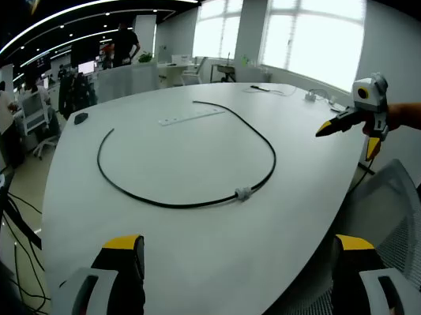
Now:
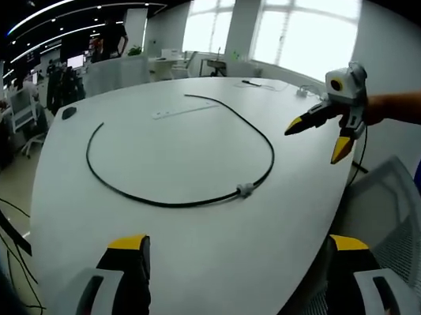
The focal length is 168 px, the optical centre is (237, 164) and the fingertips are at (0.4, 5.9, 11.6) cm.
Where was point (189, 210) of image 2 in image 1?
[191, 211]
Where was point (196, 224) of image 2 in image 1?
[194, 224]
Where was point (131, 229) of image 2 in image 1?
[134, 228]
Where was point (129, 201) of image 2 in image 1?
[135, 202]
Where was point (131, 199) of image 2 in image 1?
[138, 200]
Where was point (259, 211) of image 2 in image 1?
[258, 213]
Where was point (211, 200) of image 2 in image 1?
[211, 202]
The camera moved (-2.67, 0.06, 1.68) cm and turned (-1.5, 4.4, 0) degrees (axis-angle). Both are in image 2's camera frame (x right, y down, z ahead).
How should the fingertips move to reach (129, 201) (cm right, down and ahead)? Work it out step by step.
Match in image 1: (135, 202)
Lens distortion: too large to triangulate
Depth by eye ~ 24.1 cm
Right of the camera ~ -18.8 cm
Down from the camera ~ 6.5 cm
From the fingertips = (right, down, depth) - fingertips = (-18.8, 6.5, 24.1) - (0.4, 5.9, 11.6) = (-19.2, 0.6, 12.5) cm
Between the fingers? no
